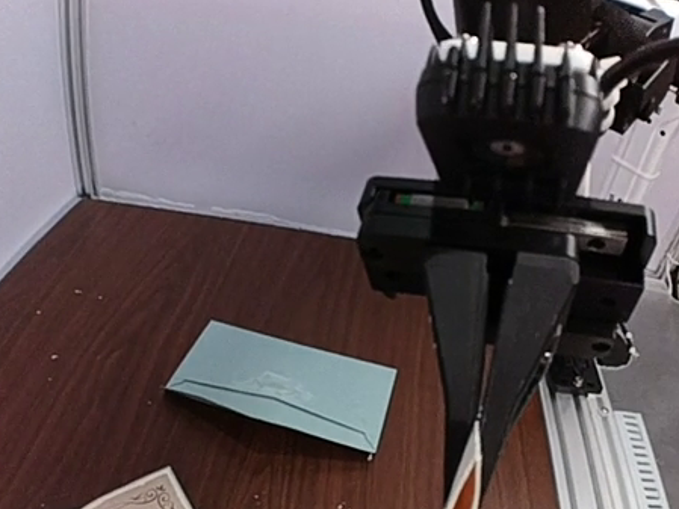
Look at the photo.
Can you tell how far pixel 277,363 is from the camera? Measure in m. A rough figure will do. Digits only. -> 0.53
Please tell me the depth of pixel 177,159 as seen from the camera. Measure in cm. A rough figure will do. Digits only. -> 79
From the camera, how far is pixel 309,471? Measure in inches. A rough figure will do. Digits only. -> 17
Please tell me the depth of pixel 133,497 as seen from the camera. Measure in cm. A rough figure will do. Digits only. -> 38
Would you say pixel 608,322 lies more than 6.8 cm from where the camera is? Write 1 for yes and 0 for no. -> 1
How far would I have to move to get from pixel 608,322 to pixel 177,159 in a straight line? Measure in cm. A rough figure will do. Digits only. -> 74
